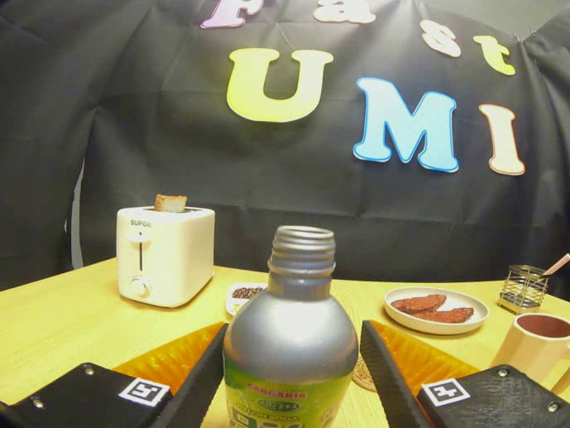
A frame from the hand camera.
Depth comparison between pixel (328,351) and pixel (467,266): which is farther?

pixel (467,266)

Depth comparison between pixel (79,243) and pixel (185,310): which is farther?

pixel (79,243)

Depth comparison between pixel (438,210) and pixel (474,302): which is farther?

pixel (438,210)

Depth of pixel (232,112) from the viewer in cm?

~70.1 cm

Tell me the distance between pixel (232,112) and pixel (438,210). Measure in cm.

~65.7 cm

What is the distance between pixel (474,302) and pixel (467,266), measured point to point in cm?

~34.0 cm

